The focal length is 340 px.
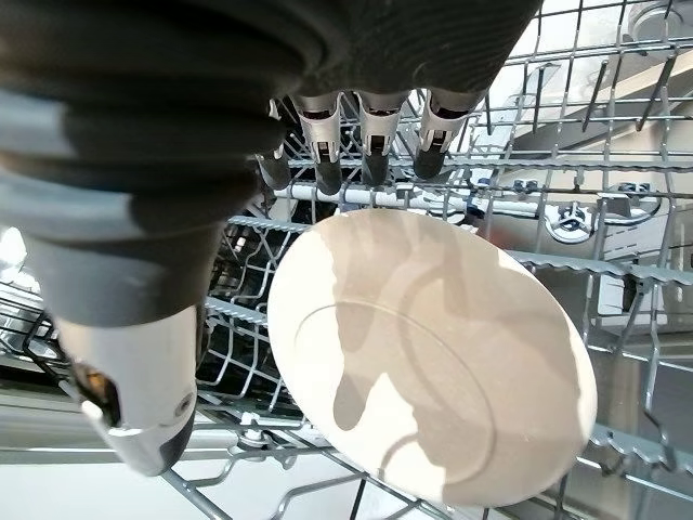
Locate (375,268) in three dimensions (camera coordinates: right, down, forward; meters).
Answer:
(0.023, -0.005, 0.170)

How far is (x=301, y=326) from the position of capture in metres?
0.215

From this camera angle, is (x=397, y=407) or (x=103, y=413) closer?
(x=103, y=413)

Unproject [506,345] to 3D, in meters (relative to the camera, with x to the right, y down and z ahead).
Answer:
(0.076, 0.029, 0.147)

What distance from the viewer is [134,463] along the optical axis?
8.2cm

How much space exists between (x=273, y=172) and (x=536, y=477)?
0.187m

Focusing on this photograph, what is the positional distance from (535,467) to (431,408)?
0.163 ft

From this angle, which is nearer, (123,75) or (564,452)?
(123,75)

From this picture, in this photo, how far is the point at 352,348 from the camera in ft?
0.640

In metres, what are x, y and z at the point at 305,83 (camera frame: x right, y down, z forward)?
(-0.006, -0.047, 0.082)

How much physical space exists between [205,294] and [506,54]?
3.39 inches

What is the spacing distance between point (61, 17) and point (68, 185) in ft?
0.063

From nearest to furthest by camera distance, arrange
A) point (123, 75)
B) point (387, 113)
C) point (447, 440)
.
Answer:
1. point (123, 75)
2. point (387, 113)
3. point (447, 440)

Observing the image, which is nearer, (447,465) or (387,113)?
(387,113)

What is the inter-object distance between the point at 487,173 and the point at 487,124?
0.049 meters

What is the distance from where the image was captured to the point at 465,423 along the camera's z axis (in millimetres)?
168

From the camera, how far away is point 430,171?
6.32 inches

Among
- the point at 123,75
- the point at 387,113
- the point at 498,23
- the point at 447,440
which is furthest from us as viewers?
the point at 447,440

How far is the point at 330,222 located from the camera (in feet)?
0.606

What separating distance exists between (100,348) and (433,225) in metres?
0.130

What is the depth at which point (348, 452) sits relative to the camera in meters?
0.221

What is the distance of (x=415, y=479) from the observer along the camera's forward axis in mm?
196

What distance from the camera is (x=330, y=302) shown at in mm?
195
